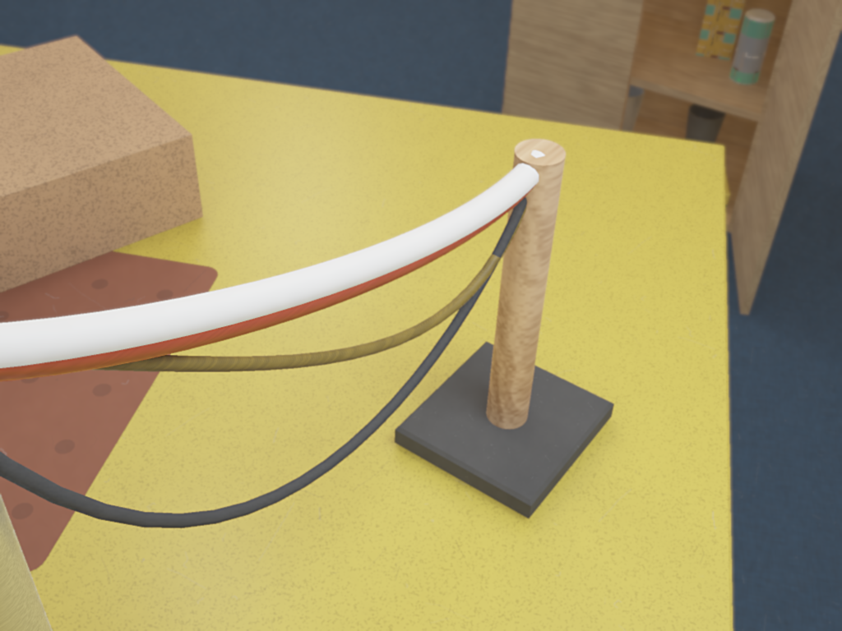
Need depth of the spot at pixel <61, 131> from the camera. about 68.8 cm
How far from the camera would you say the spot at pixel <11, 194> is? about 62.9 cm
How far into the scene is the spot at pixel <54, 255>, counting from the camera? about 67.3 cm
How far does the spot at pixel <362, 142> lie from the point of view of this shot? about 82.8 cm
Calculate the distance from the spot at pixel <61, 131> to the spot at pixel <274, 52>. about 191.9 cm
In this picture, how far from the camera is the spot at pixel <524, 338>? about 51.7 cm
How far does the spot at pixel <274, 52> lie from the point of view of this shot? about 252.3 cm
Camera-to-spot at pixel <295, 571> range? about 50.2 cm
